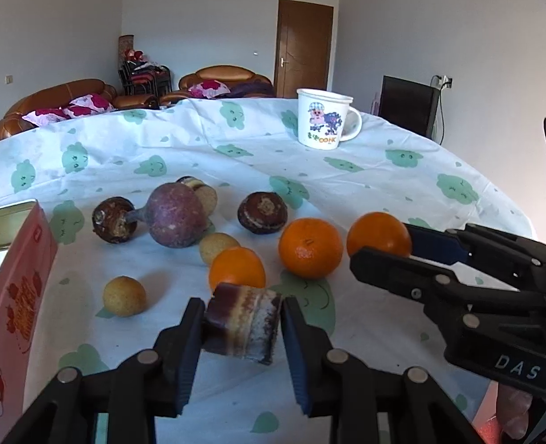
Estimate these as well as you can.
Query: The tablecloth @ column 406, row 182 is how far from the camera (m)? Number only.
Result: 0.375
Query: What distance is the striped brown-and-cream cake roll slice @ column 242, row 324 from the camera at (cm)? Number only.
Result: 10.1
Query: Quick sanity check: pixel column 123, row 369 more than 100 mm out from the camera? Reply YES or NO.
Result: NO
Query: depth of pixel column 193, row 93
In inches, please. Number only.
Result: 126.9
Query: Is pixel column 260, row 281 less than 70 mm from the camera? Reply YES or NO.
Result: NO
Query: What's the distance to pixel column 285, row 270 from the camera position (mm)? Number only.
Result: 197
